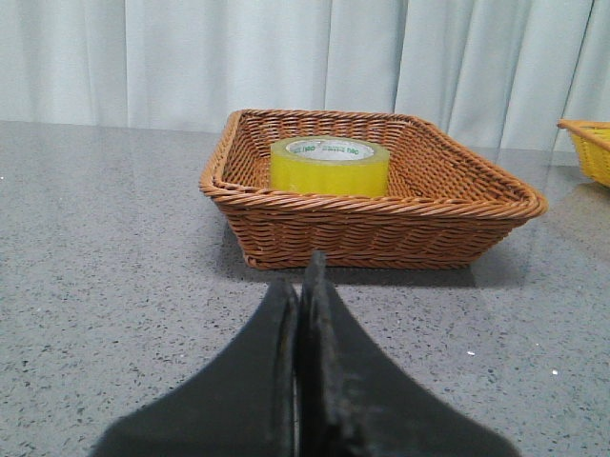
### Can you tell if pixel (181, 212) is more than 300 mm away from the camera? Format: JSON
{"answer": true}

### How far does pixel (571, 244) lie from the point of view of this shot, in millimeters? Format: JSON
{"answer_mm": 425}

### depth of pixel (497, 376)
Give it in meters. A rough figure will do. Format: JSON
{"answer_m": 0.25}

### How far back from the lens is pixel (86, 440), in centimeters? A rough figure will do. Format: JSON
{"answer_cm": 20}

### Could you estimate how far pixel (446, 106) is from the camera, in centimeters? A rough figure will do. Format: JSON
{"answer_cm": 77}

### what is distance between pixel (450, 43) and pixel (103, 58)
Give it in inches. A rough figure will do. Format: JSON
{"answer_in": 21}

